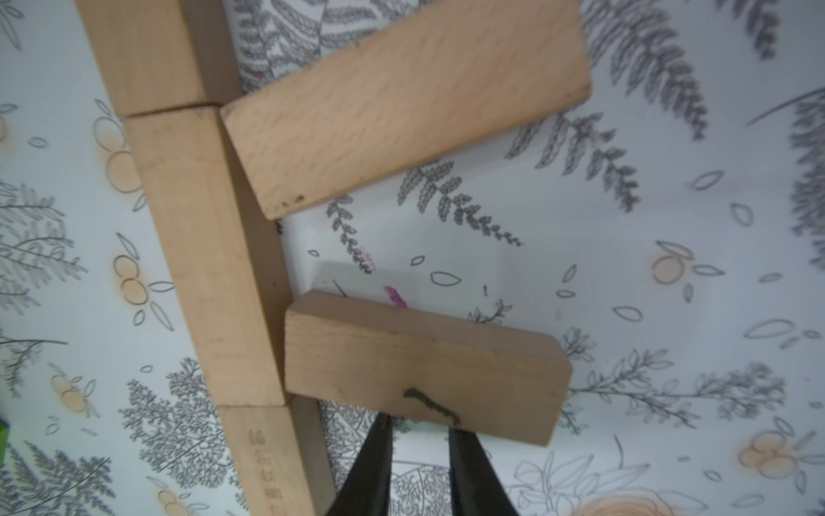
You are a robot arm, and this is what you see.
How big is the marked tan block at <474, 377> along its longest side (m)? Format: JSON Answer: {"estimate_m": 0.075}
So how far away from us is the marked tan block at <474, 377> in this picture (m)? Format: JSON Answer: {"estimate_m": 0.075}
